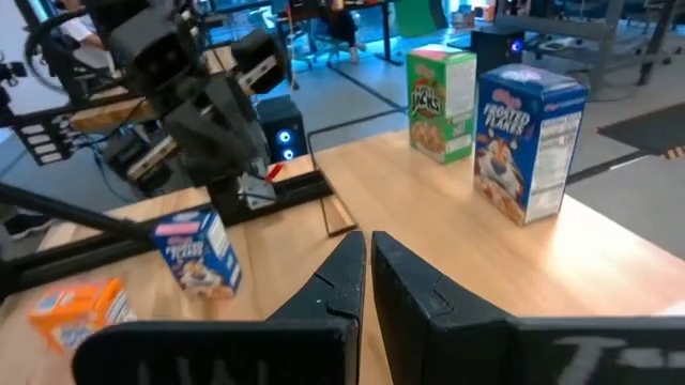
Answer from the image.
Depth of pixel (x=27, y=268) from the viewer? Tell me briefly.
Measured from the camera, pixel (x=27, y=268) is 0.574 metres away.
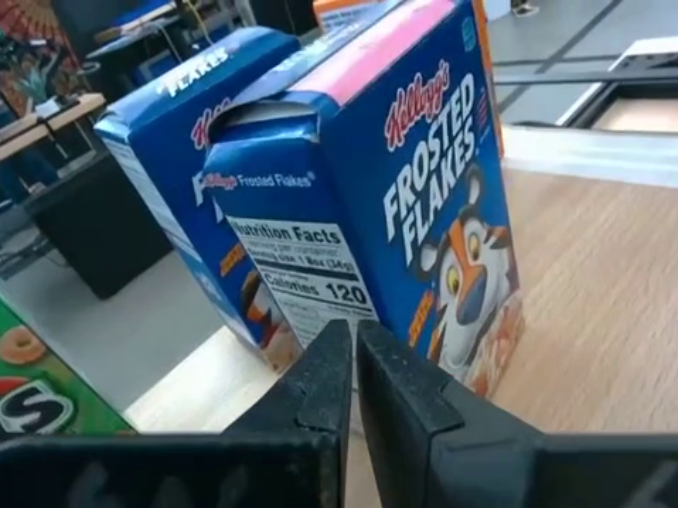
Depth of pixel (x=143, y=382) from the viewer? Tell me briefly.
Measured from the camera, pixel (x=143, y=382) is 1.696 metres away.
